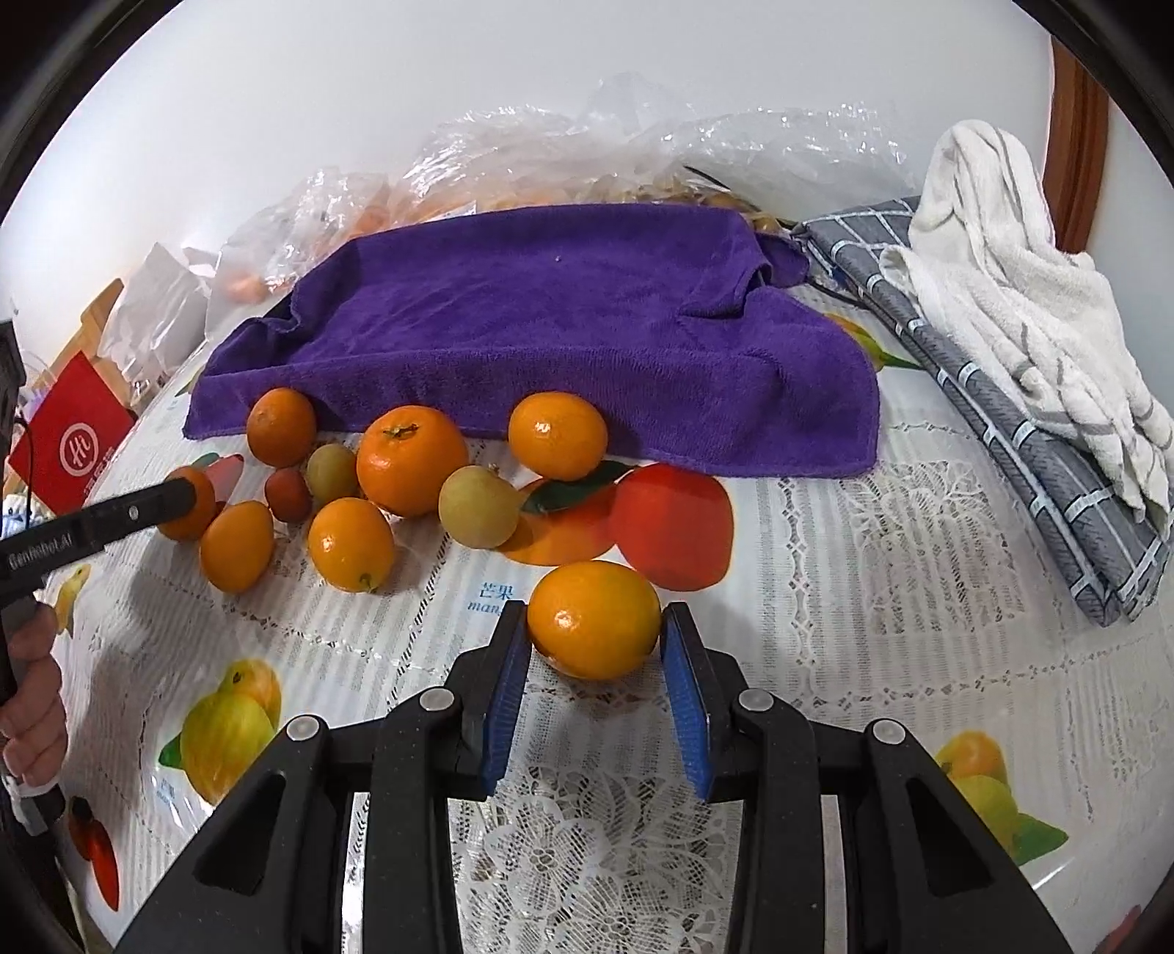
Q: What's the z-distance of the grey checked cloth from the camera? (in cm)
A: 23 cm
Q: Before I do anything, I need to know how wide the small smooth orange near x=556, y=432 is. (in cm)
A: 4 cm
Q: ok so the small smooth orange near x=556, y=432 and the purple towel, which one is further away from the camera in this shot
A: the purple towel
Q: how far away is the small smooth orange near x=556, y=432 from the purple towel near x=654, y=312
(in cm)
A: 12 cm
